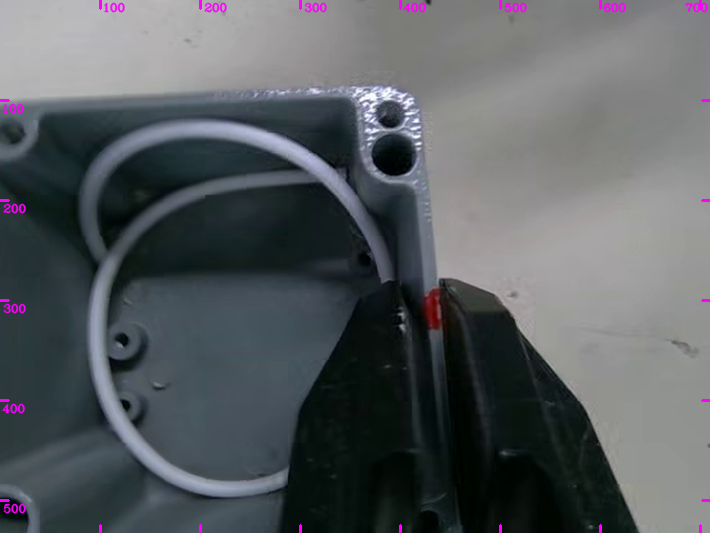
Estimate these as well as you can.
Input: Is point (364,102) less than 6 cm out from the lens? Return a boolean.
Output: false
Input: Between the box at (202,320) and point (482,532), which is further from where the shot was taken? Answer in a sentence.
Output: The box at (202,320) sits farther back.
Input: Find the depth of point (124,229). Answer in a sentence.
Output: Its depth is about 11.0 cm.
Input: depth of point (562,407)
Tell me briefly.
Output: 6.3 cm, roughly.
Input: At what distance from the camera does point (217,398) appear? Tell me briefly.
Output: Around 11.0 cm.
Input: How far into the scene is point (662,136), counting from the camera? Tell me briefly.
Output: Approximately 12.2 cm.
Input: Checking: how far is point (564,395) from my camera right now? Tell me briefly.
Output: Estimated at 6.4 cm.
